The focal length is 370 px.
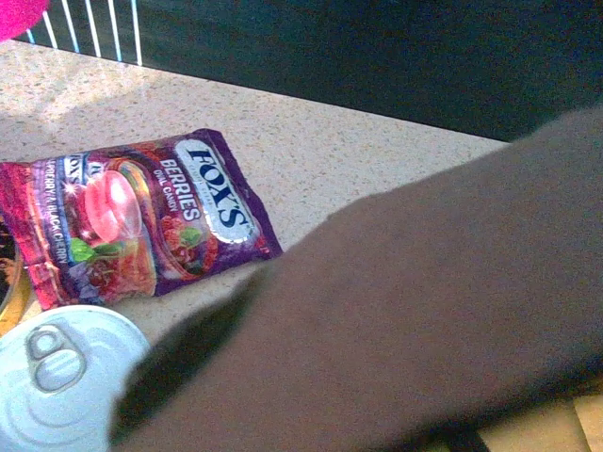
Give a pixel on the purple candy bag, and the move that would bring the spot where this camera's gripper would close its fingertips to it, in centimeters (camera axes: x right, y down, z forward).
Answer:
[142, 221], offset (-10.7, -3.7, 15.1)

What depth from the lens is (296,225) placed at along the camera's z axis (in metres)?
0.312

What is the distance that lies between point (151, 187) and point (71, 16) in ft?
0.637

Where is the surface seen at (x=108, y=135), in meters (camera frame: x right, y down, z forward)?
(-0.162, -0.076, 0.306)

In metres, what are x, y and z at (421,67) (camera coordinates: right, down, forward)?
(0.120, -0.158, 0.363)

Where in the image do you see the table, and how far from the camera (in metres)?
[377, 152], 0.383 metres

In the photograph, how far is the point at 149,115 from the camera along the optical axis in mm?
327

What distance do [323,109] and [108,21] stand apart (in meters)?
0.214

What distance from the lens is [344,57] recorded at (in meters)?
0.353

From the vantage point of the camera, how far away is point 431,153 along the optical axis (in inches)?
15.95

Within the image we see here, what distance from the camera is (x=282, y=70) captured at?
363 millimetres

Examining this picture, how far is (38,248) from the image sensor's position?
22.5cm

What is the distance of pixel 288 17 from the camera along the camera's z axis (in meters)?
0.319

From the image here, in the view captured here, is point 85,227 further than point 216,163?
No

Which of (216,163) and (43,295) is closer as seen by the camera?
(43,295)

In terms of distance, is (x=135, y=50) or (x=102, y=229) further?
(x=135, y=50)

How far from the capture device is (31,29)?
32.3cm

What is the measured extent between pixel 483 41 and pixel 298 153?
0.203 meters

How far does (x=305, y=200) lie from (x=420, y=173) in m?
0.138
